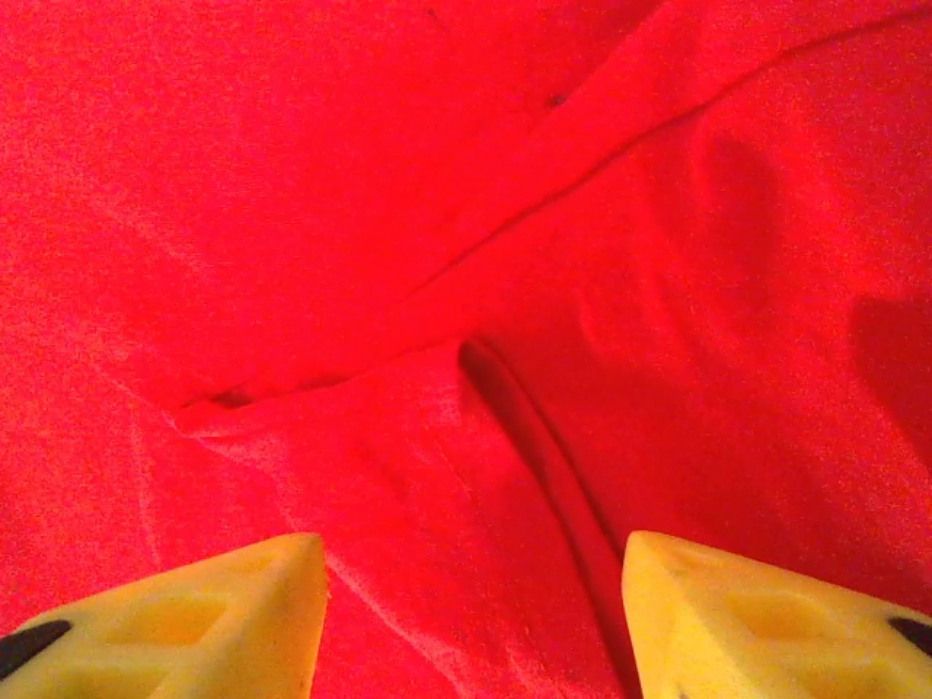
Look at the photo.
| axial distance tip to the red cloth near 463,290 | 0.034 meters |
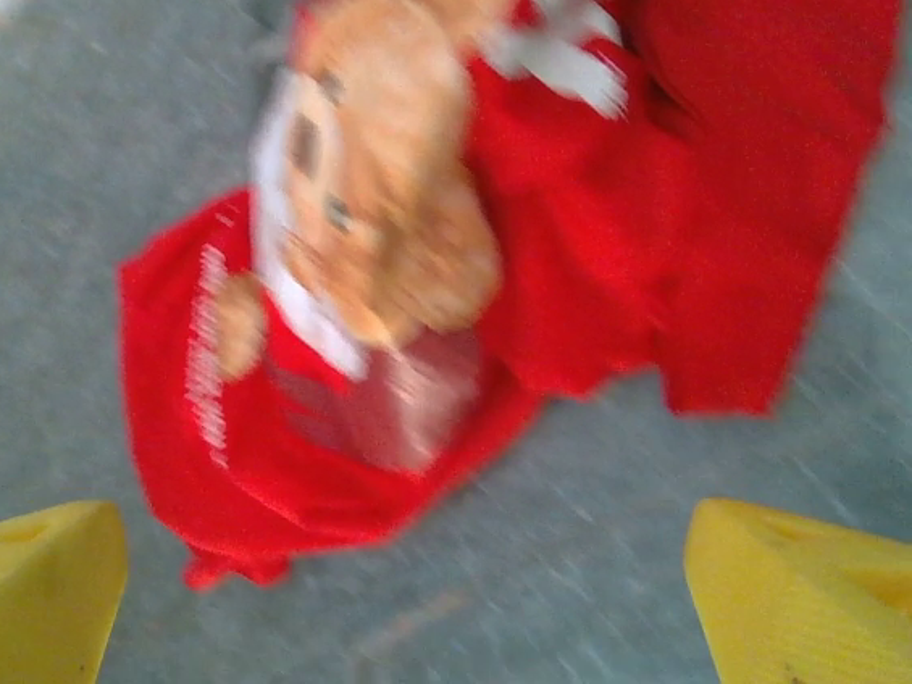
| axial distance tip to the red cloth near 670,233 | 0.112 meters |
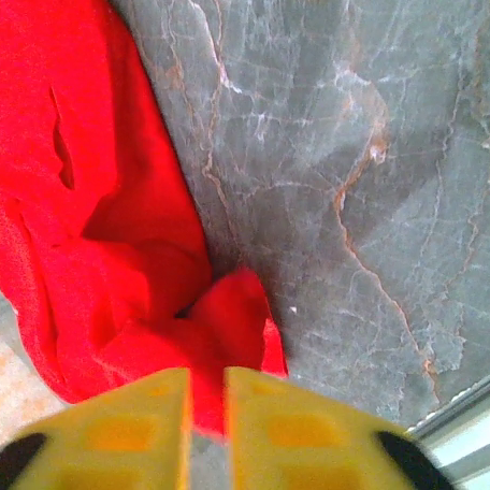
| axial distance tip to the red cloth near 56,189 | 0.207 meters |
